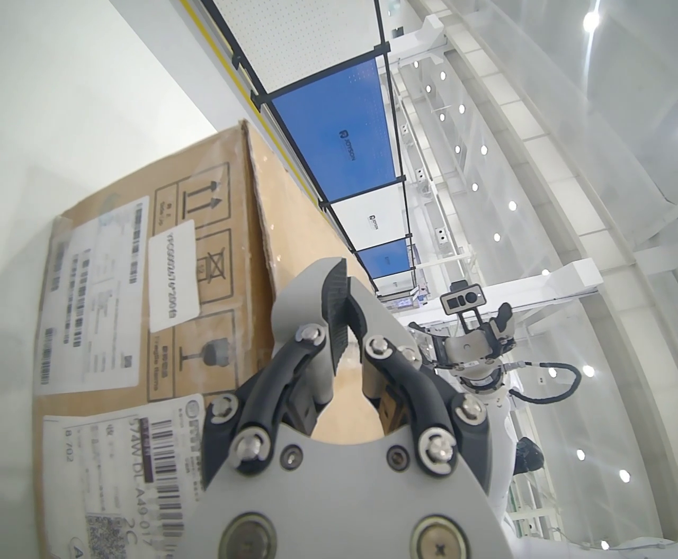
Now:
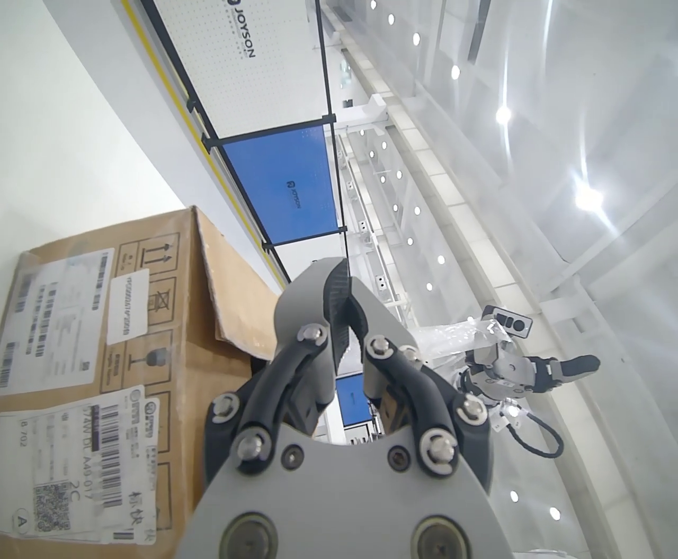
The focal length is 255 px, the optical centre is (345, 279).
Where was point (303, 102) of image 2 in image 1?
[350, 36]
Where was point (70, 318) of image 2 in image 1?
[106, 296]
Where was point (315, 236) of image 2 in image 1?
[372, 189]
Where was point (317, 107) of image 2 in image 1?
[365, 40]
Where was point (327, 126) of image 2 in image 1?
[380, 59]
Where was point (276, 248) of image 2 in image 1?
[333, 205]
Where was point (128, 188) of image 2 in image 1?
[175, 137]
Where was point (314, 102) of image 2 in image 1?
[361, 35]
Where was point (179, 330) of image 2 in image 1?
[243, 310]
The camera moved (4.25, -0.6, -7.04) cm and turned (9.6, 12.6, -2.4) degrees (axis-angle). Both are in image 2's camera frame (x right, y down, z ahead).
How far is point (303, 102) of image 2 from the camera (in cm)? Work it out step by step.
In image 1: (350, 36)
Lens distortion: too large to triangulate
Depth by eye: about 202.5 cm
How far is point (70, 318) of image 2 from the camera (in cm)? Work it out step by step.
In image 1: (106, 296)
Lens distortion: too large to triangulate
Depth by eye: about 16.2 cm
